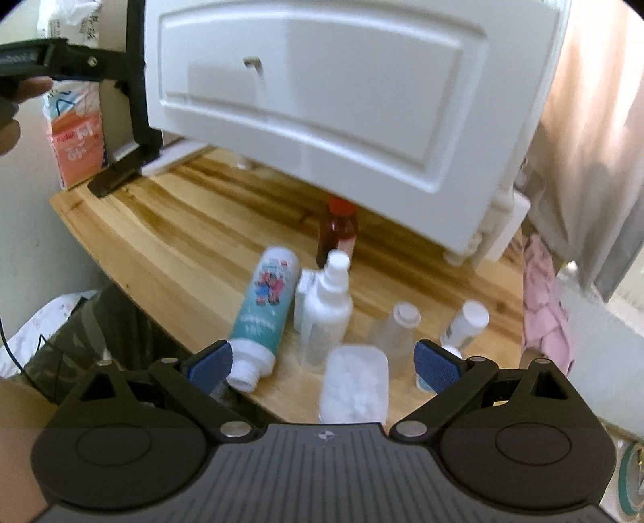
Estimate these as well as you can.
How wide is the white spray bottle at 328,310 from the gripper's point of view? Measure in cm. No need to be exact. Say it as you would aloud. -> four centimetres
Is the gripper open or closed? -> The gripper is open.
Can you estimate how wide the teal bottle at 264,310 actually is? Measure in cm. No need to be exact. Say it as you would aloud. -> five centimetres
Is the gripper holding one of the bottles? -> No, it isn't
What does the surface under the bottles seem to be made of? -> Light striped wood
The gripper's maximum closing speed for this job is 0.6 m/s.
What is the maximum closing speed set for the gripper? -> The maximum closing speed is 0.6 m/s.
